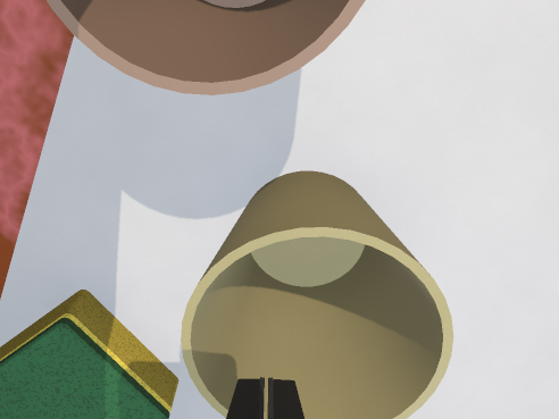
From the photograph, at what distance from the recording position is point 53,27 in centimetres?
19.8

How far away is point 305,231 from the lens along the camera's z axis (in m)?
0.14

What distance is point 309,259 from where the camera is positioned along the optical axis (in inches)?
9.19

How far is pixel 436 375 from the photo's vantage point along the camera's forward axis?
0.16 meters

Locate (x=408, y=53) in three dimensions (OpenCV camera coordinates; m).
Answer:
(0.049, -0.059, 0.201)

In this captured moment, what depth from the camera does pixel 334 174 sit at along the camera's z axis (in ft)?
0.73

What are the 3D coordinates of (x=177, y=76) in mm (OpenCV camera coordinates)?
(-25, -32, 126)

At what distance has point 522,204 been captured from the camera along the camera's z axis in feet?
0.74

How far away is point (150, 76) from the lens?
12.4 cm

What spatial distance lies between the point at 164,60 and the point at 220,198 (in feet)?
0.33

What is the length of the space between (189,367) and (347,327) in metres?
0.07

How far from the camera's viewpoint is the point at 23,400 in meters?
0.24

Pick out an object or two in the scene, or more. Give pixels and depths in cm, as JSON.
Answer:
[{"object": "sponge", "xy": [52, 399], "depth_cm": 23.6}, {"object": "cup", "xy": [318, 311], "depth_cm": 22.5}]

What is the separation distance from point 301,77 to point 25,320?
0.18 m
